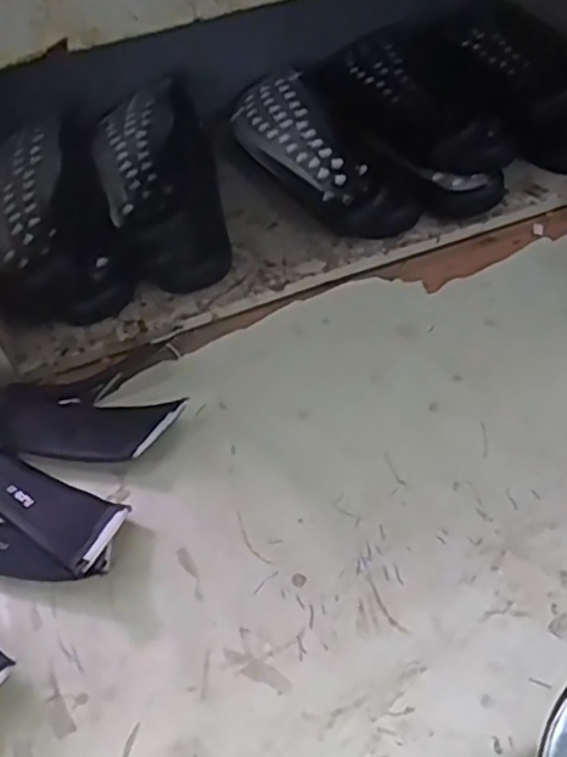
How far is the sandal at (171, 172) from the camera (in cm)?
60.2
